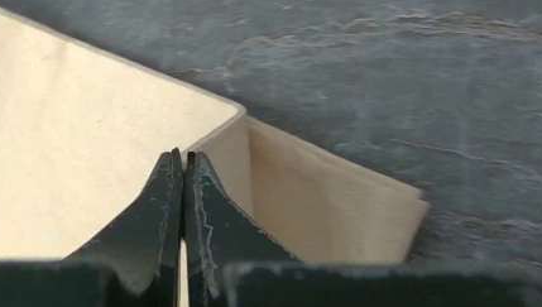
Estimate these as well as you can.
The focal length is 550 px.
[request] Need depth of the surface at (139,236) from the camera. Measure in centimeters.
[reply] about 8.7 cm
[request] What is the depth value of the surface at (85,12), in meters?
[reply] about 0.280 m
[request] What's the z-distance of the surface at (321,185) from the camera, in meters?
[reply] about 0.188 m
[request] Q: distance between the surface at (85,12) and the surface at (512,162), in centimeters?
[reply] about 21.8 cm
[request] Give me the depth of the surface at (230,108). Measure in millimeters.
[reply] about 207 mm
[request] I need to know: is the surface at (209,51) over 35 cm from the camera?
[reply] no
